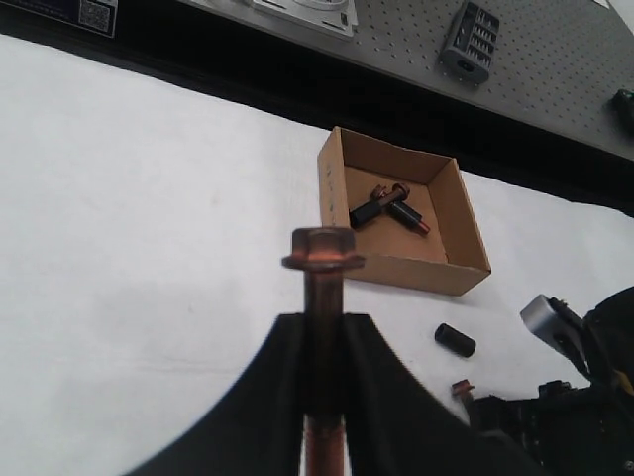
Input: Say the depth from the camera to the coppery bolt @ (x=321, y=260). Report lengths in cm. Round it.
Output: That's 11 cm.
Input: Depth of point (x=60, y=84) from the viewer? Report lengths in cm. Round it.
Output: Maybe 45 cm.
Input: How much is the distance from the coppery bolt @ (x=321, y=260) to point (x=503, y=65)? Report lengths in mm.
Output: Close to 688 mm.
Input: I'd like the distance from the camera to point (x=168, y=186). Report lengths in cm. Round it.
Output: Its depth is about 43 cm.
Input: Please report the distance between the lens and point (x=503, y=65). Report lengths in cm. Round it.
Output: 70 cm from the camera.
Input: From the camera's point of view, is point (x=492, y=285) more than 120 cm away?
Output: nope
